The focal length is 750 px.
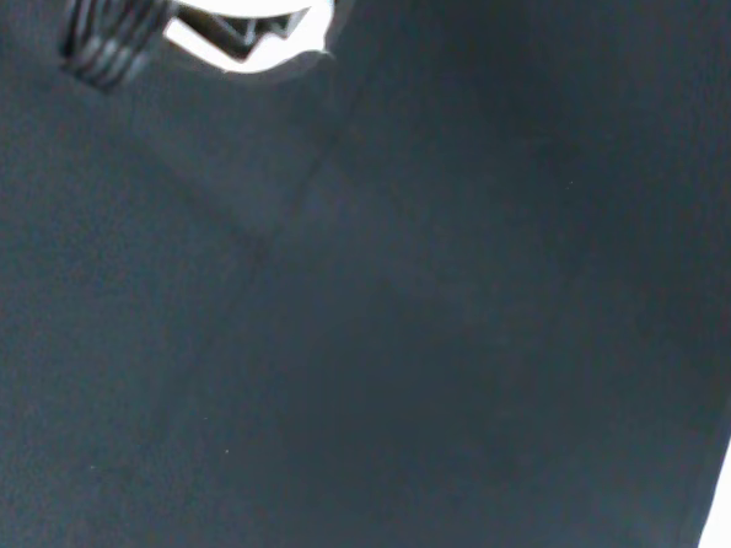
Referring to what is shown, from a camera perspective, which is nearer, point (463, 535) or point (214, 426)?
point (214, 426)

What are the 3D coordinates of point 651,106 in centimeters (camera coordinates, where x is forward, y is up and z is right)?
(56.3, 12.6, 21.4)

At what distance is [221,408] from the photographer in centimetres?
34.6

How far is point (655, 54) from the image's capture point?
0.565 meters

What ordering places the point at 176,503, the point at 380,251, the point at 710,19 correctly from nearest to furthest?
the point at 176,503
the point at 380,251
the point at 710,19

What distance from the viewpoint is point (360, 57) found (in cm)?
38.8

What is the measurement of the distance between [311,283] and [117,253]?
99 mm

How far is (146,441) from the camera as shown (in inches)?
12.74

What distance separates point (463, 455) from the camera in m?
0.449

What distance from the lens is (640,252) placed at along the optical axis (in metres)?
0.562

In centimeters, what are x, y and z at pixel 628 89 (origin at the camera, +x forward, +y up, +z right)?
(54.4, 13.4, 19.0)

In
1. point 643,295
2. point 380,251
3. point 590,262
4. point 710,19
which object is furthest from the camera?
point 710,19

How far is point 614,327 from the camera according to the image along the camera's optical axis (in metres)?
0.544

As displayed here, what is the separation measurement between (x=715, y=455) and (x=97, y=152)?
56.5 cm

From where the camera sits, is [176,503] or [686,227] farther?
[686,227]

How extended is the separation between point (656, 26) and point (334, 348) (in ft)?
1.210

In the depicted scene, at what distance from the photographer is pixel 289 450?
37.0 centimetres

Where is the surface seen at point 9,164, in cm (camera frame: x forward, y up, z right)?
(28.6, 4.2, -13.4)

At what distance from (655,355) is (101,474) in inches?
16.76

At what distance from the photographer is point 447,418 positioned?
1.440ft

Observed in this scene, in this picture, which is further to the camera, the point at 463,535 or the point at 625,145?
the point at 625,145

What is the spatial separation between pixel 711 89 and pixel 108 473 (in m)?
0.549

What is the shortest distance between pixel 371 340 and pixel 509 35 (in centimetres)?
21.0
